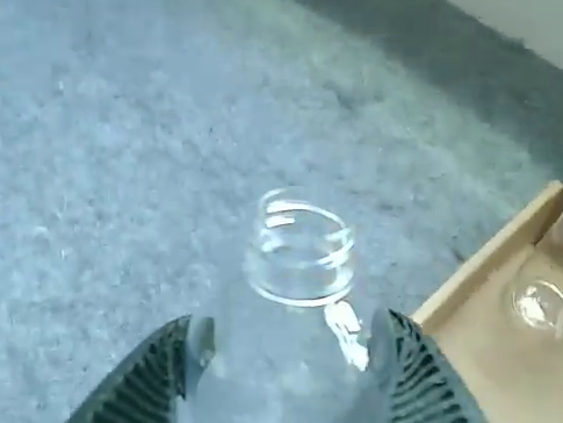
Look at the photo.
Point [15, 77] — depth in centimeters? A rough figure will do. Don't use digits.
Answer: Thirty-six centimetres
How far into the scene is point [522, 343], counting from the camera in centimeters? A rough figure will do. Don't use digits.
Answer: Twenty-five centimetres
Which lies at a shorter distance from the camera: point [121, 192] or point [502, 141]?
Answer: Point [121, 192]
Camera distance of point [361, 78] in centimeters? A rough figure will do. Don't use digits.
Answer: Thirty-nine centimetres
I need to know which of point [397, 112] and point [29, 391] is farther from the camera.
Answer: Point [397, 112]
